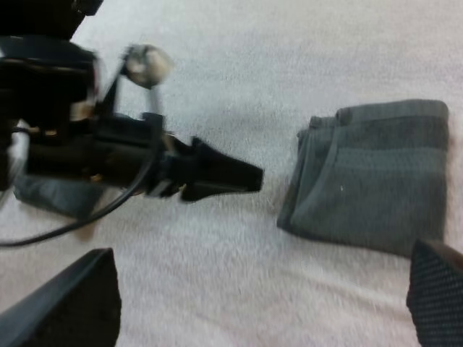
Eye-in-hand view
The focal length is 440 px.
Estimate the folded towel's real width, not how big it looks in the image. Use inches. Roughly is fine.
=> 6 inches.
